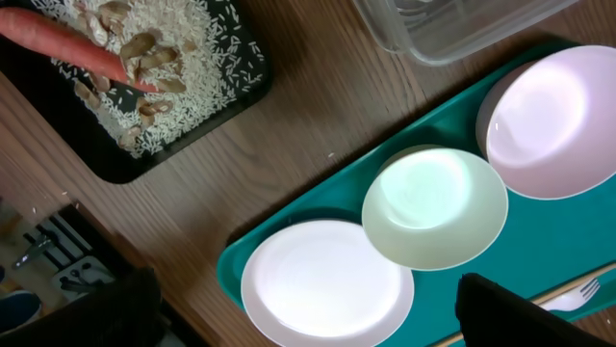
Question: Looking at the image, how far left or right of the fingertips is the black tray located at [29, 68]?
Options: right by 9.7 inches | left by 9.7 inches
Answer: left by 9.7 inches

Question: Please state the horizontal and vertical adjustment that aligns the gripper's axis with the carrot.
Options: right by 8.3 inches / up by 2.4 inches | left by 8.3 inches / up by 2.4 inches | right by 8.3 inches / down by 2.4 inches | left by 8.3 inches / down by 2.4 inches
Answer: left by 8.3 inches / up by 2.4 inches

Question: How far up or down in the gripper frame must the TCP shift to be aligned with the black tray located at [29, 68]?
Options: down by 1.4 inches | up by 1.4 inches
Answer: up by 1.4 inches

Question: What's the range from the camera to the black tray located at [29, 68]?
Options: 22.0 inches | 10.7 inches | 5.2 inches | 45.1 inches
Answer: 10.7 inches

